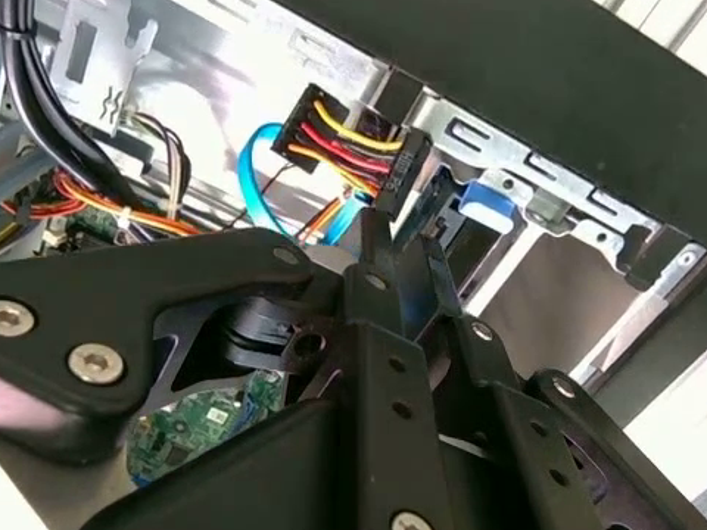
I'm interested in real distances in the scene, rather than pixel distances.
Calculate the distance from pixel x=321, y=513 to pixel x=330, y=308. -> Around 0.054 meters, point to point.
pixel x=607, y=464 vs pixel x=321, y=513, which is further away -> Pixel x=607, y=464 is the more distant one.
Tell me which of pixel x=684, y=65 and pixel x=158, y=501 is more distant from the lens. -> Pixel x=684, y=65, by depth.
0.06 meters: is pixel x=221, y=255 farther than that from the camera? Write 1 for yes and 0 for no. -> 1
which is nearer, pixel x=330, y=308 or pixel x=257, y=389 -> It's pixel x=330, y=308.
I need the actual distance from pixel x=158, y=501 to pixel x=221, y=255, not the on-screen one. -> ~0.050 meters
